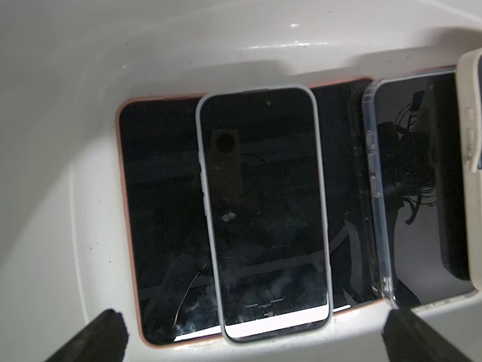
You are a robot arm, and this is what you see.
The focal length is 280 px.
Looking at the image, how far left or right of the fingertips is the orange-cased phone at pixel (159, 211)?
Should be 0.056 metres left.
How far should I advance the hand so its fingertips are level with the orange-cased phone at pixel (159, 211)?
Around 0.074 metres forward.
How far does the white-cased phone at pixel (264, 211) sit to either side of the jaws?
That's 0.006 metres right.
